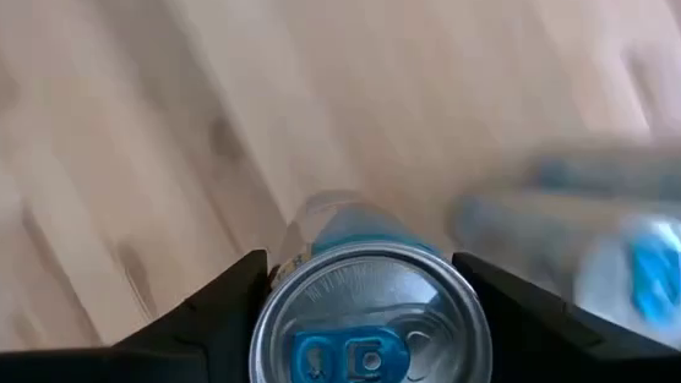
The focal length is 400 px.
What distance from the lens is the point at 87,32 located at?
284mm

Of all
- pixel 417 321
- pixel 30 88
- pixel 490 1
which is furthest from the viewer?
pixel 30 88

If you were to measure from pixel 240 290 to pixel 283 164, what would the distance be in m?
0.17

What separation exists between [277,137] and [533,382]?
8.04 inches

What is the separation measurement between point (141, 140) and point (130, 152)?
0.041 ft

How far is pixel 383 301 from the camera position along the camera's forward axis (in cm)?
7.8

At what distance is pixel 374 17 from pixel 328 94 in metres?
0.05

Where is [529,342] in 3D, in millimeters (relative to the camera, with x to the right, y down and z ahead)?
(34, 27, 70)

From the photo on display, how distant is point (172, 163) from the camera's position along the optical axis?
0.958 ft

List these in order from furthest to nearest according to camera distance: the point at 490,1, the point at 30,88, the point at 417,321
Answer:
the point at 30,88 → the point at 490,1 → the point at 417,321

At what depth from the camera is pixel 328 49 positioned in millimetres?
245

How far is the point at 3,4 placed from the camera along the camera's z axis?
0.28m

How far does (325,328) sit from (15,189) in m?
0.33

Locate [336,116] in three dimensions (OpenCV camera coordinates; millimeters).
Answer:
(-3, -46, 247)

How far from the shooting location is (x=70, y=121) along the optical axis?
0.29m

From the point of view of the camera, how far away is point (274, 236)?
0.30m

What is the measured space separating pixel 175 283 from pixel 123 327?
0.06m

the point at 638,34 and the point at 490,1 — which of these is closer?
the point at 490,1

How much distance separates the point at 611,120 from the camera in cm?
29.4

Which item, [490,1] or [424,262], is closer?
[424,262]

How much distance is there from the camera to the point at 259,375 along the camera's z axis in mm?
75

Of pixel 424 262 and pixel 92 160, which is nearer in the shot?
pixel 424 262

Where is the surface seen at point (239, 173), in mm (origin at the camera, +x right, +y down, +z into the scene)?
(-75, -14, 293)
